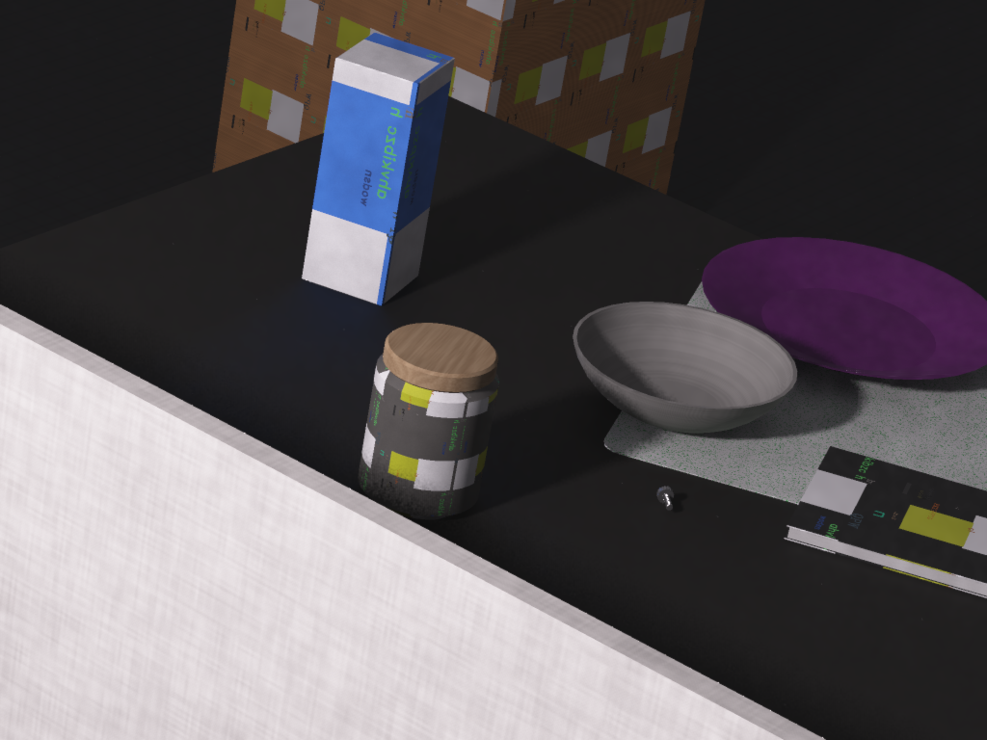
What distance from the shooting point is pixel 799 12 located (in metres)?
6.31

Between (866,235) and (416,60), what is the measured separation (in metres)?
2.67

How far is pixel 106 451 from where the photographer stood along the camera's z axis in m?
2.42

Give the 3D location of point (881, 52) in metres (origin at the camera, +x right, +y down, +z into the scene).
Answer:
(0.629, -0.515, 6.208)

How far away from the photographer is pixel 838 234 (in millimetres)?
5534

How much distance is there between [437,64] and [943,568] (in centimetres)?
56.4

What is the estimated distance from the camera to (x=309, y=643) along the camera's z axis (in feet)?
7.73

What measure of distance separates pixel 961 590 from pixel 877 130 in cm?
323.9

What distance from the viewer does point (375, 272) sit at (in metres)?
2.97

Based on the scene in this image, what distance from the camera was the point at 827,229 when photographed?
5543 mm

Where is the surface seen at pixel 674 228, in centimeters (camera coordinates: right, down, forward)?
(15.1, -11.8, 320.3)

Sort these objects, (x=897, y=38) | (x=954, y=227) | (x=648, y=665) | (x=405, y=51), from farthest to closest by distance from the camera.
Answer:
(x=897, y=38) → (x=954, y=227) → (x=405, y=51) → (x=648, y=665)

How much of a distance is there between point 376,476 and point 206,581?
0.31 metres

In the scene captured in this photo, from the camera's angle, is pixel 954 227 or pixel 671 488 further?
pixel 954 227

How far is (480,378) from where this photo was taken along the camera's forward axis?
2.65 meters

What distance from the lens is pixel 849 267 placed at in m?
3.16

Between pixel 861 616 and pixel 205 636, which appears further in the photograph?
pixel 861 616
